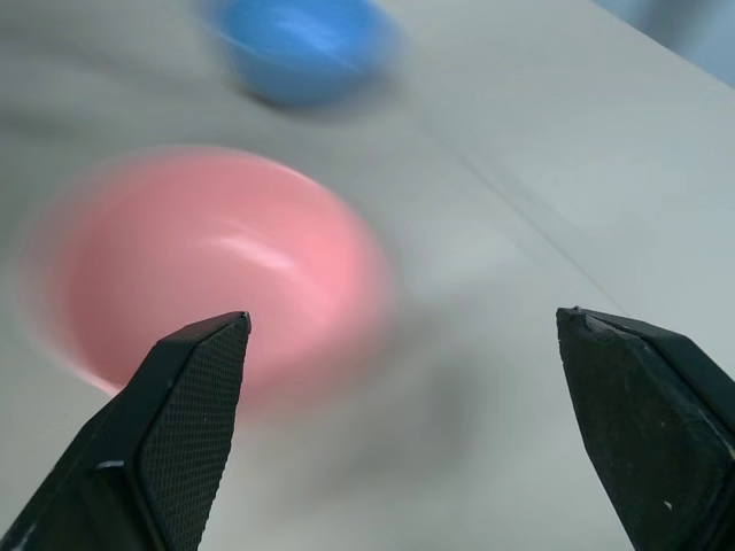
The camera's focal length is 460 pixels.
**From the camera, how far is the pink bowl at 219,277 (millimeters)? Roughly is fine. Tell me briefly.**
Close to 245 mm.

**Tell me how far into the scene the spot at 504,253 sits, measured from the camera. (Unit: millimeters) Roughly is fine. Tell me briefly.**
Depth: 300 mm.

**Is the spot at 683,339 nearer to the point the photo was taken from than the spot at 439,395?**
Yes

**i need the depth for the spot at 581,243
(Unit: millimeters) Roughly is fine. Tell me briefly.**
About 320 mm from the camera.

